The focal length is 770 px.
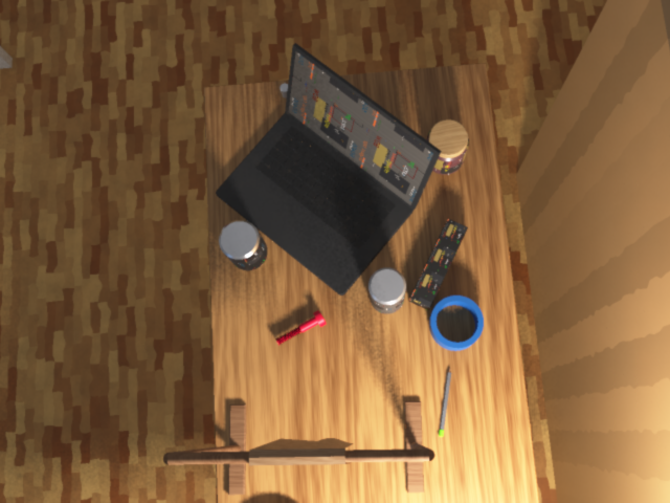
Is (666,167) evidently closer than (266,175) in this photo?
Yes

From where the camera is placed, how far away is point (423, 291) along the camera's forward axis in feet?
4.684

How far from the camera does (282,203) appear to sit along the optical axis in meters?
1.512

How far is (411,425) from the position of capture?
140.3cm

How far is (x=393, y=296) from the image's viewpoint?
1347 mm

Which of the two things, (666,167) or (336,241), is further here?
(336,241)

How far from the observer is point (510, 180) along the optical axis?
7.652 ft

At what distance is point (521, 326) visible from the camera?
223.3 cm

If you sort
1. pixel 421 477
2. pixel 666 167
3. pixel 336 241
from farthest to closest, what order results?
pixel 336 241
pixel 421 477
pixel 666 167

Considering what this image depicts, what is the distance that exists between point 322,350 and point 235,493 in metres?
0.300

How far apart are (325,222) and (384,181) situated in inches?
5.49

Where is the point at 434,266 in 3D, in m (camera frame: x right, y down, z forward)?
(0.186, 0.028, 1.437)

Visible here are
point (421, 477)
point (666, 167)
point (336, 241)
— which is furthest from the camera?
point (336, 241)

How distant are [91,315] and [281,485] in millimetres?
1132

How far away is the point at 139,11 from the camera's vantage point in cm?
253.7

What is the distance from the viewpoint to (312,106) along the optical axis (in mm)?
1472

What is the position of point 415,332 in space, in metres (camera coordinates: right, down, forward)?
(0.151, 0.152, 1.452)

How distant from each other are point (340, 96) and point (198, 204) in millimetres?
1085

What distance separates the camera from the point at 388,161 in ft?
4.696

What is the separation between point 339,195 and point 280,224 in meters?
0.129

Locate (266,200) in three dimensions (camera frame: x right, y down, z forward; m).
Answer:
(-0.134, -0.099, 1.515)

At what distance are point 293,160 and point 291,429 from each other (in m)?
0.516
